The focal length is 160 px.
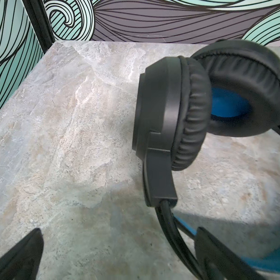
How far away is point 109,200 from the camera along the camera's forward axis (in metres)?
0.162

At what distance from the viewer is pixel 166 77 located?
4.90 inches

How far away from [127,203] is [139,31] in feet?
1.191

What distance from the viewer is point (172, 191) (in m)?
0.112

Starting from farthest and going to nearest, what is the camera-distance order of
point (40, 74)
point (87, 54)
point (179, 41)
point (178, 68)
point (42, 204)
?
point (179, 41)
point (87, 54)
point (40, 74)
point (42, 204)
point (178, 68)

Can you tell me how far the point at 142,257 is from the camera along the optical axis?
138 mm

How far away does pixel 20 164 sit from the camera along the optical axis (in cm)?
17.8

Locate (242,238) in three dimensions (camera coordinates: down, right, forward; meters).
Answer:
(0.083, 0.092, 0.155)

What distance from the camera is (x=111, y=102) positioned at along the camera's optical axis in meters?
0.248

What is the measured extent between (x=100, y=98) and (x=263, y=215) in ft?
0.786

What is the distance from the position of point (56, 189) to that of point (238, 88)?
0.200 m

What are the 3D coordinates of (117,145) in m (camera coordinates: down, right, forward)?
(0.008, -0.030, 0.203)

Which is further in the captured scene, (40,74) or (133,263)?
(40,74)

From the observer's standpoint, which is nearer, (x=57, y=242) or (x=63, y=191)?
(x=57, y=242)

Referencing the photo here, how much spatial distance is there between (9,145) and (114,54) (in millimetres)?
256

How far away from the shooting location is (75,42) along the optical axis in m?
0.363

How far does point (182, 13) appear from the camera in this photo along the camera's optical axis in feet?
1.140

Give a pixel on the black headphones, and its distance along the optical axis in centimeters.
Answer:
(200, 109), 11.9 centimeters
